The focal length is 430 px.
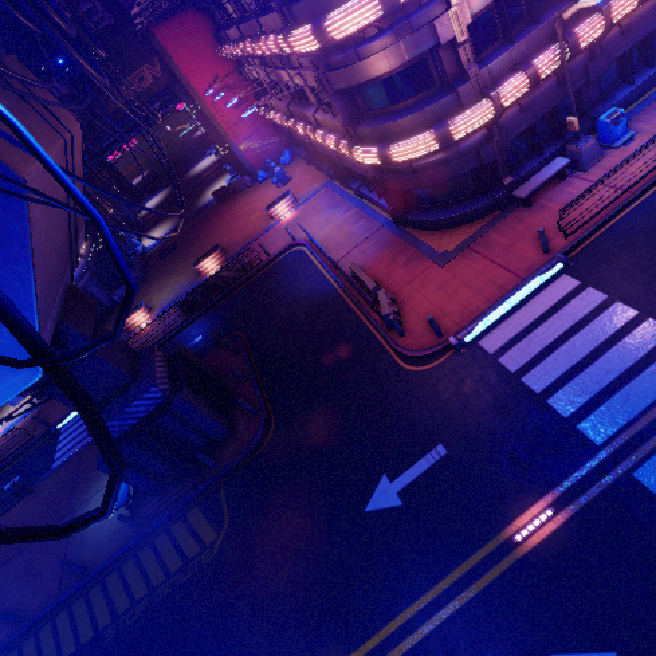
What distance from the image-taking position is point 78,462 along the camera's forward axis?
2271 cm

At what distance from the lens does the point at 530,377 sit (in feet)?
40.6

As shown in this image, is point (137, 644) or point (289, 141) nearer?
point (137, 644)

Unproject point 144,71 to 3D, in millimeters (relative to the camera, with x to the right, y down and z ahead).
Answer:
(-13620, -19192, 32182)

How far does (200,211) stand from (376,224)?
23109 mm

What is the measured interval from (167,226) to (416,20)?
34.5m

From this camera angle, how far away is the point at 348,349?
57.3 ft

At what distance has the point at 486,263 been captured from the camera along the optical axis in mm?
15991

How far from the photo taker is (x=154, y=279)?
3422cm

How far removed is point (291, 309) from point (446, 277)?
8.18 metres

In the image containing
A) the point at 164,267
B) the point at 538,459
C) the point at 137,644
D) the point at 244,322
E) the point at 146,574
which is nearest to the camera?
the point at 538,459

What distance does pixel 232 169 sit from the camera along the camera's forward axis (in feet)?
133

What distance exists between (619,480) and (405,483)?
5.39m

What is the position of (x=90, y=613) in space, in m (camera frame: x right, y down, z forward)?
(-8.18, 9.88, 16.10)

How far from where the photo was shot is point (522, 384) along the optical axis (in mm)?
12391

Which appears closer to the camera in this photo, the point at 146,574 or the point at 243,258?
the point at 146,574

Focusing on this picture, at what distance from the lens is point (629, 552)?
8.80m

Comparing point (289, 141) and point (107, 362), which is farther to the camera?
point (289, 141)

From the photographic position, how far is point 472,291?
50.7 ft

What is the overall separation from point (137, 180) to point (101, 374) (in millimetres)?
61425

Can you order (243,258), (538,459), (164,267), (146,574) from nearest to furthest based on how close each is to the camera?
(538,459)
(146,574)
(243,258)
(164,267)

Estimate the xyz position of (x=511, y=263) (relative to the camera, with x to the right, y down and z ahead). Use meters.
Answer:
(6.81, -2.40, 15.29)

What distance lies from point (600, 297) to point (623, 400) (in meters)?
3.63
